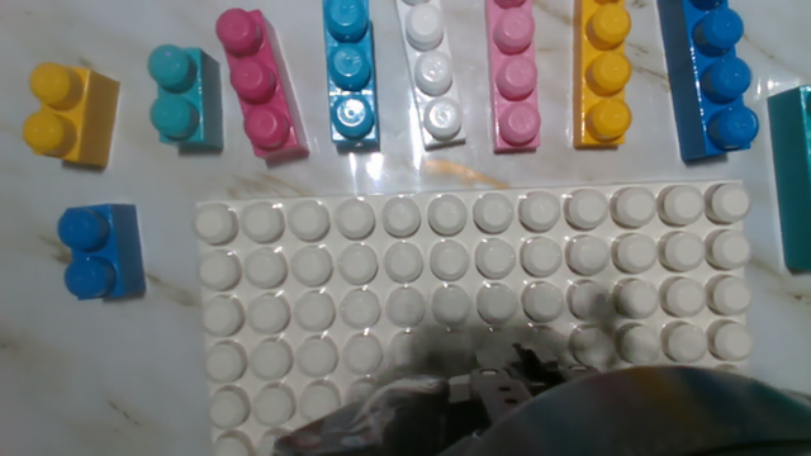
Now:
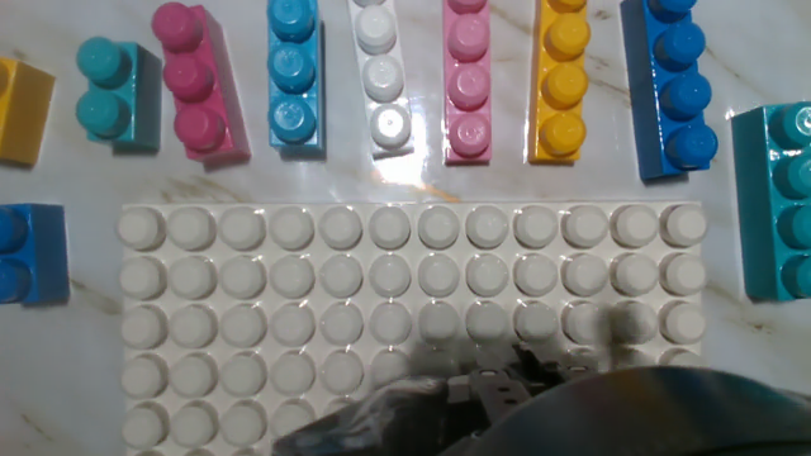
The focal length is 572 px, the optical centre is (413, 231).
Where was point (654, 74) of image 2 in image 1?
[694, 59]
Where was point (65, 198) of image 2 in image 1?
[136, 197]
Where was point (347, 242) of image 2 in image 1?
[408, 230]
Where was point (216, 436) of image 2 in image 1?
[294, 414]
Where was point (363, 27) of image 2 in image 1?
[413, 25]
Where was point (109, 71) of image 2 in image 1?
[179, 76]
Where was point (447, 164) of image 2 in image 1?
[496, 152]
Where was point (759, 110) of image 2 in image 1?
[796, 91]
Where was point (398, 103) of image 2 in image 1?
[448, 96]
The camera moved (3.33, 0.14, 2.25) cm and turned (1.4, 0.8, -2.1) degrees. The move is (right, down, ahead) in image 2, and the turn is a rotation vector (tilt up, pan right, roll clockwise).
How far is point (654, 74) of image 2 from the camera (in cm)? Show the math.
Match in image 1: (694, 59)
Lens distortion: small
Without the rotation = (694, 59) rotated by (-1.4, -0.8, 2.1) degrees = (688, 85)
Shift in x = 688 - 654 = 34 px
Pixels from centre = 688 - 413 = 275 px
Depth = (focal length * move right - pixels from centre * move ahead) / shift = (572 * 3.33 - 275 * 2.25) / 34 = (1904.76 - 618.75) / 34 = 1286.01 / 34 = 37.8 cm
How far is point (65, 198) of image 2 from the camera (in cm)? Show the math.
Match in image 1: (136, 197)
Lens distortion: small
Without the rotation = (136, 197) rotated by (-1.4, -0.8, 2.1) degrees = (128, 200)
Shift in x = 128 - 65 = 63 px
Pixels from centre = 128 - 413 = -285 px
Depth = (focal length * move right - pixels from centre * move ahead) / shift = (572 * 3.33 - (-285) * 2.25) / 63 = (1904.76 - (-641.25)) / 63 = 2546.01 / 63 = 40.4 cm
